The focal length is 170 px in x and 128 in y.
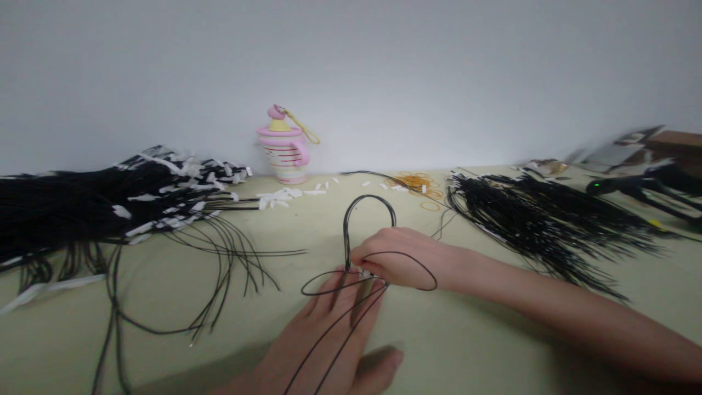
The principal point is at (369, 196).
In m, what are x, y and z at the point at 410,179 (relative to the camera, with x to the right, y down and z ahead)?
(0.128, -0.072, 0.543)

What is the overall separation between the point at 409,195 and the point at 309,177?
0.933 ft

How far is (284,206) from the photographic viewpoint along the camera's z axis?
0.36 metres

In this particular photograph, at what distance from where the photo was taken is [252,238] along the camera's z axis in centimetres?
28.2

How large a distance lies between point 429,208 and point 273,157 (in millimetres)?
390

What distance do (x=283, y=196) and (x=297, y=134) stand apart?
0.613 ft

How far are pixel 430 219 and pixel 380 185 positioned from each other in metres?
0.19

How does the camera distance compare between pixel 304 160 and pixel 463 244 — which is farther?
pixel 304 160

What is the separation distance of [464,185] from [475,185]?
35mm

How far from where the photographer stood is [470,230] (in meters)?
0.33

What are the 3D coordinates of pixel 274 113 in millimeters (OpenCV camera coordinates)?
(-193, -223, 352)

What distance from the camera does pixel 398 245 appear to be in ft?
0.52

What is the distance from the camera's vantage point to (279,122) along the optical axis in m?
0.37

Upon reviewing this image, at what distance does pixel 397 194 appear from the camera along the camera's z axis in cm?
44.7

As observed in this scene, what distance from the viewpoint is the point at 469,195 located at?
466 millimetres

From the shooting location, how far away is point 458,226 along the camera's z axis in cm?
34.2

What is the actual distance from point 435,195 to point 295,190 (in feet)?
1.17

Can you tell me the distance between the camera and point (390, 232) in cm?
17.5

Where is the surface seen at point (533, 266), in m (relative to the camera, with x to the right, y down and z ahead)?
(0.254, 0.143, 0.271)
